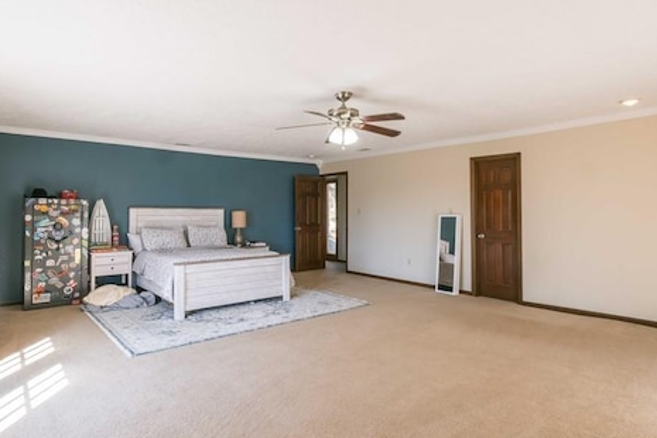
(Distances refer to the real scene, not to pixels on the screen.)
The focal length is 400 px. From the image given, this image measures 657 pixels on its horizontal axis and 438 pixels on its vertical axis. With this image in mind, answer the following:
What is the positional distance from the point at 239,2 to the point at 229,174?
5512mm

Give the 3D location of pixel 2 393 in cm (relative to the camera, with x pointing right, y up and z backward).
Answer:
(-229, -122, -272)

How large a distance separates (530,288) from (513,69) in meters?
3.46

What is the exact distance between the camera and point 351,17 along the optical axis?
231cm

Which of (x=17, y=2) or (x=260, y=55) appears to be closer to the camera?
(x=17, y=2)

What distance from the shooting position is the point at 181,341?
3.87m

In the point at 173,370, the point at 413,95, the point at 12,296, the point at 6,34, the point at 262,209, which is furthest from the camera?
the point at 262,209

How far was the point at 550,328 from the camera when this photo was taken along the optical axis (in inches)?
179

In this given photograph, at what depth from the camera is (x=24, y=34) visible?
2431 mm

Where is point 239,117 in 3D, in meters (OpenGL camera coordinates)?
(-1.07, 1.20, -4.72)

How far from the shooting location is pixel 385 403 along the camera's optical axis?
8.95 feet

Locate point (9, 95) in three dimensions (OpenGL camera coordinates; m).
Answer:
(-3.09, 1.20, -3.73)

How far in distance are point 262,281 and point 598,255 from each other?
4.21 m

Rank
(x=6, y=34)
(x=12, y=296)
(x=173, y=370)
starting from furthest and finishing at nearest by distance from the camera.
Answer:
1. (x=12, y=296)
2. (x=173, y=370)
3. (x=6, y=34)

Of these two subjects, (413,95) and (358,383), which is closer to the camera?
(358,383)

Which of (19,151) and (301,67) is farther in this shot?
(19,151)

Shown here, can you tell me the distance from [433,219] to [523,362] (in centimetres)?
338

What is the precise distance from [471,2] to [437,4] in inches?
6.9

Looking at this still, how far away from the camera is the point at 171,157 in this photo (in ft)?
22.0

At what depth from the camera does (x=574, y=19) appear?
93.9 inches

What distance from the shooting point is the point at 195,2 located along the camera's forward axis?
2113mm

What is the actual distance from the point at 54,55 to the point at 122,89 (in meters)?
0.83

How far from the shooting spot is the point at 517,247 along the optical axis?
18.8 ft
